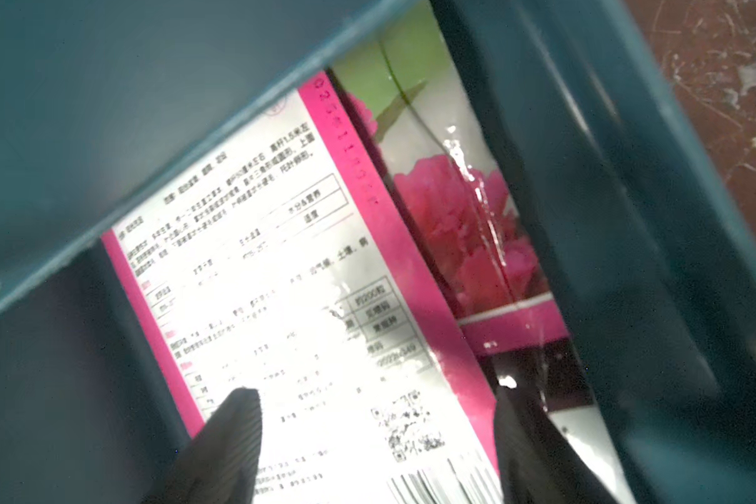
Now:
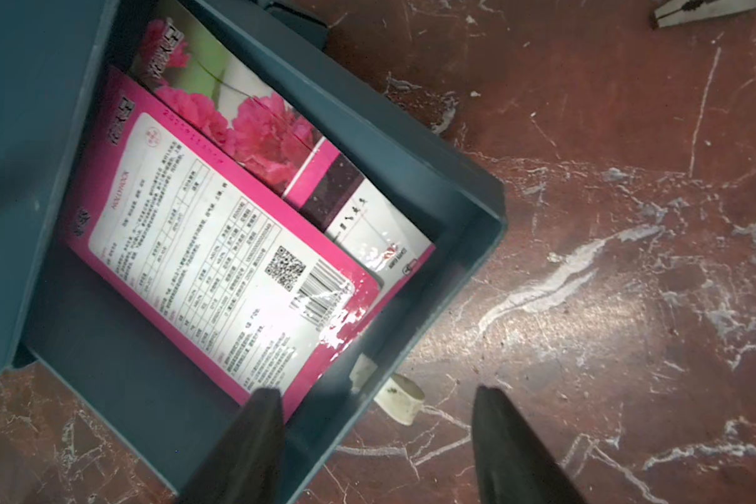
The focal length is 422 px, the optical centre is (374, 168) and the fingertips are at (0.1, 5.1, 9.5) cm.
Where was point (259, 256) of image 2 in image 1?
[371, 382]
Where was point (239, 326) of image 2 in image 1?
[283, 452]
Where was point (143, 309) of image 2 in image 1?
[149, 329]
